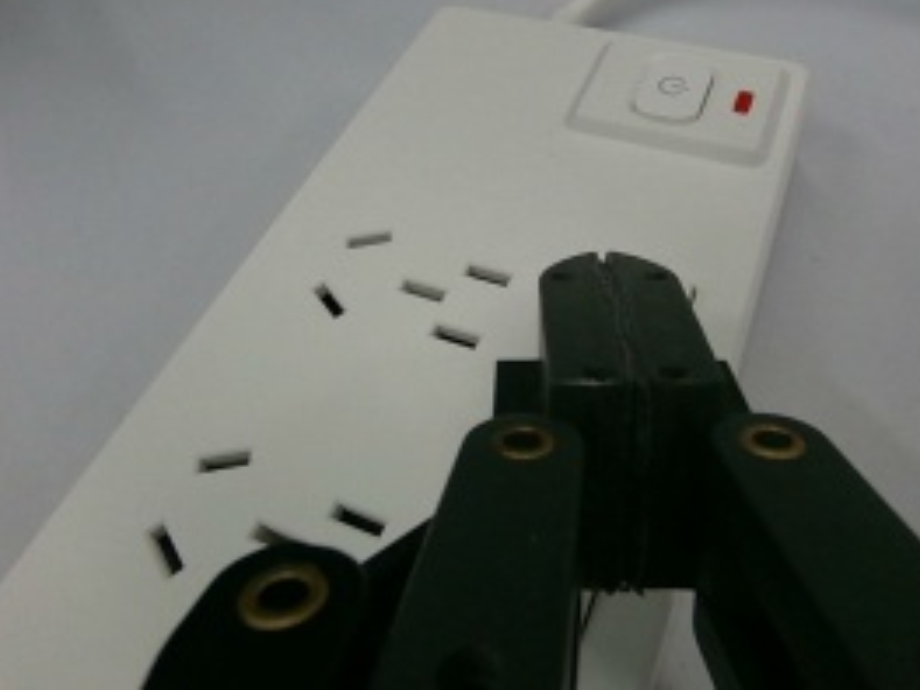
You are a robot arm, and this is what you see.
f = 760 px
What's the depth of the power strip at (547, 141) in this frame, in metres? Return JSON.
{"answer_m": 0.145}
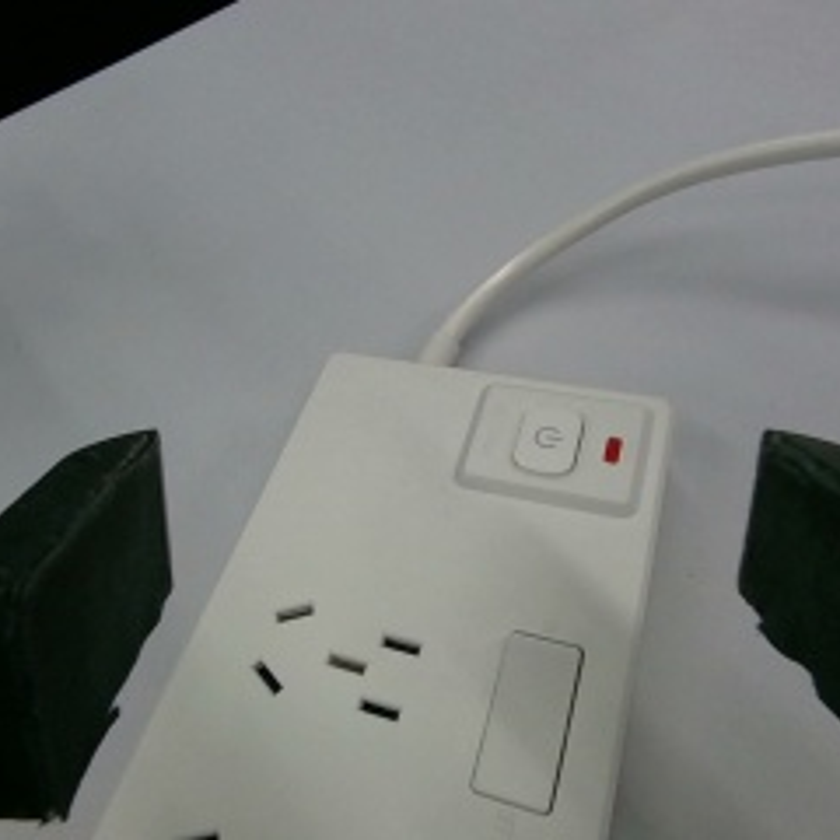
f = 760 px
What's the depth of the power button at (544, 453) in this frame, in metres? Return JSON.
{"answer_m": 0.163}
